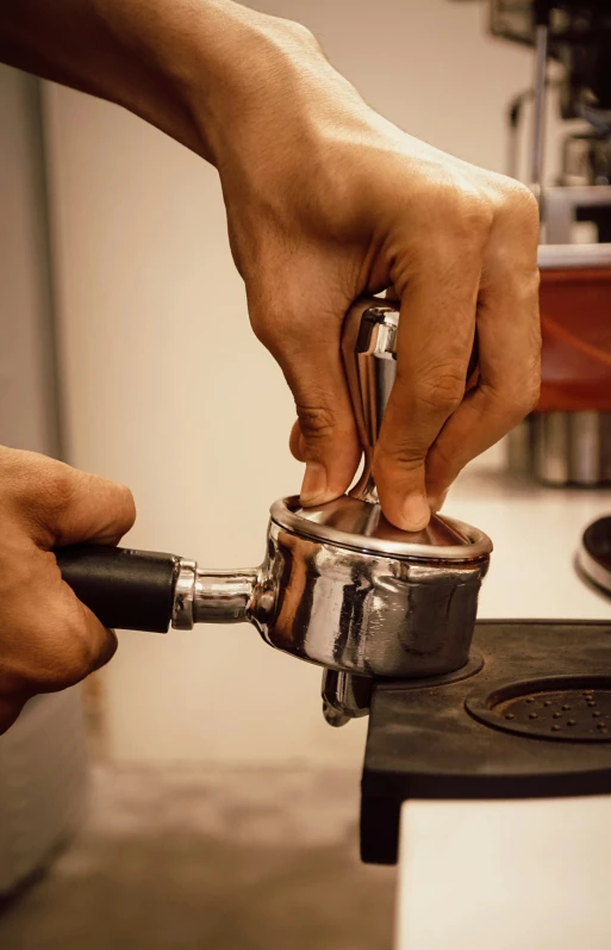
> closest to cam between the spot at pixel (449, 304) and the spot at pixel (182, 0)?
The spot at pixel (449, 304).
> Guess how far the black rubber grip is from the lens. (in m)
0.471 m.
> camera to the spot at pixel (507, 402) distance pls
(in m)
0.486 m.
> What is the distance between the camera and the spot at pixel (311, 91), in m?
0.493 m.
